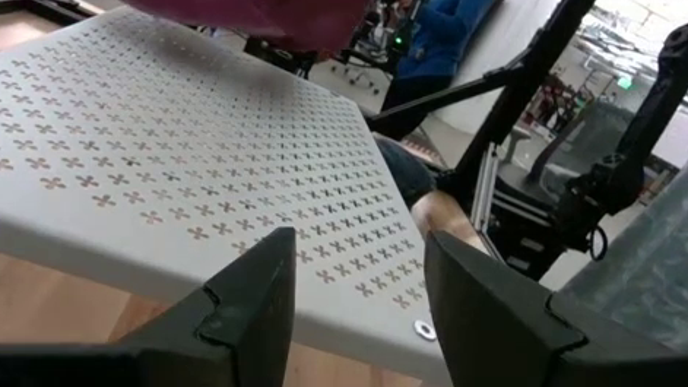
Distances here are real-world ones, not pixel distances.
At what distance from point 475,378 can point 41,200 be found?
132 millimetres

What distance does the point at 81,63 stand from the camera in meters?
0.23

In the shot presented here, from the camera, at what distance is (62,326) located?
0.26m

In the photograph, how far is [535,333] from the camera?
65 mm

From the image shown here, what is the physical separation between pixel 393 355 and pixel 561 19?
750 mm

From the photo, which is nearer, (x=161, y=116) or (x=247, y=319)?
(x=247, y=319)

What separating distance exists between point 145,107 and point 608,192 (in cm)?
90.2

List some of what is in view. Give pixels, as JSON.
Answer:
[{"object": "rack", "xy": [113, 158]}]

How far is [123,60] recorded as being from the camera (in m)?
0.26

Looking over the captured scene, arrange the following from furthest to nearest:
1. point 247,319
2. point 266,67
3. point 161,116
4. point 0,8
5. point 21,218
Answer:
point 0,8, point 266,67, point 161,116, point 21,218, point 247,319

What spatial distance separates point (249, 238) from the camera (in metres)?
0.17

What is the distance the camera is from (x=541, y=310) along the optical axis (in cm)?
7.1

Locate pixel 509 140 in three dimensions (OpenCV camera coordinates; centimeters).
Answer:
(31.5, -10.1, 91.9)

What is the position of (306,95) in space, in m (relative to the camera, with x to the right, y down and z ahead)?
(-0.029, -0.074, 0.356)

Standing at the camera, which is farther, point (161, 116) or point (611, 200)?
point (611, 200)

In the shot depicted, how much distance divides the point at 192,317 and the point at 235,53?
331mm

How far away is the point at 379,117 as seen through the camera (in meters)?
0.84

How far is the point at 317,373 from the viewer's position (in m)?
0.31
